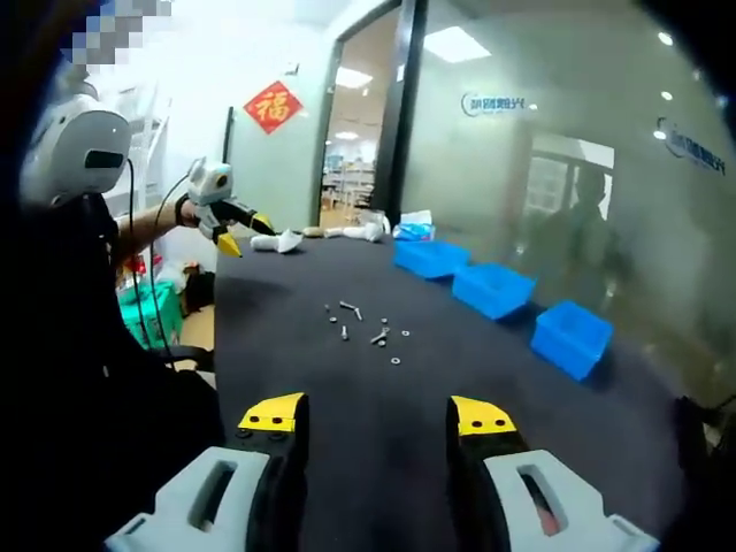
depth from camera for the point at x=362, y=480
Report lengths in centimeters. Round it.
Approx. 14 cm.
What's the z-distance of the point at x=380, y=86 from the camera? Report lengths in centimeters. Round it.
Approx. 129 cm.
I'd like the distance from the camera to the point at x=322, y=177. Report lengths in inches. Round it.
Approx. 67 in.
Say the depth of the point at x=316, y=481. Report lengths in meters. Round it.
Approx. 0.13 m.
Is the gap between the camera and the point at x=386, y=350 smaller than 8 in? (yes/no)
No.
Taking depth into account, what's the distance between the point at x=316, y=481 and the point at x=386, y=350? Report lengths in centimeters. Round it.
Approx. 18 cm.
